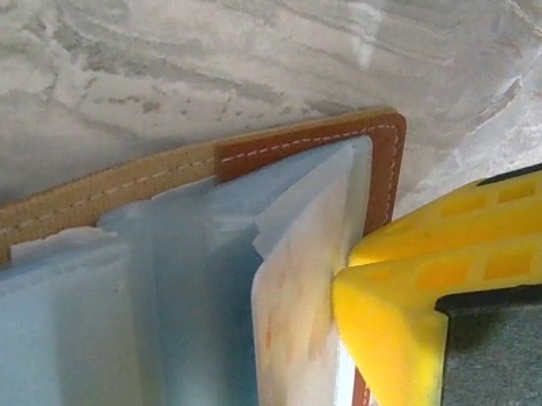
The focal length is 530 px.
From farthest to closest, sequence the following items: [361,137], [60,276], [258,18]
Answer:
[361,137]
[258,18]
[60,276]

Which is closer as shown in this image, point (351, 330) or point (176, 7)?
point (176, 7)

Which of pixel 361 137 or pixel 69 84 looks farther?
pixel 361 137

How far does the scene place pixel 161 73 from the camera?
8.7cm

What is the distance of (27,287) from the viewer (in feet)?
0.22

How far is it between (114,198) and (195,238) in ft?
0.05

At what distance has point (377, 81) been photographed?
123 millimetres

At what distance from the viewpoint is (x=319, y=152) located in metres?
0.11

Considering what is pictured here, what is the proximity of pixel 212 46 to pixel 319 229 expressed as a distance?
3.7cm

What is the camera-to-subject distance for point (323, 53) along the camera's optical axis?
0.358 ft

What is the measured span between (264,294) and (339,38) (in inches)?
2.42

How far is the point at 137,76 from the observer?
8.4 centimetres

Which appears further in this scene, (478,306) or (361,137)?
(361,137)

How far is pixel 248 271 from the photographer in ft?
0.25

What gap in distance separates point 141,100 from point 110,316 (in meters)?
0.03

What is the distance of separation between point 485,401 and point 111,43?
0.268ft

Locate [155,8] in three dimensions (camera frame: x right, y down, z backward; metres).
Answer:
(-0.018, -0.029, -0.083)

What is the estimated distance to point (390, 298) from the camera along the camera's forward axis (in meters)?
0.10

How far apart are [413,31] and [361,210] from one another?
4.3 centimetres

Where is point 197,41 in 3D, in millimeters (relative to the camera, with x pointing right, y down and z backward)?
(-12, -26, -89)

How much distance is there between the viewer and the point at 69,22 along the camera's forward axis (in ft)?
0.25

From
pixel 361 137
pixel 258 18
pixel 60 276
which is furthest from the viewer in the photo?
pixel 361 137

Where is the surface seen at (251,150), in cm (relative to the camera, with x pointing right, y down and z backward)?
(-0.4, -1.0, -10.0)
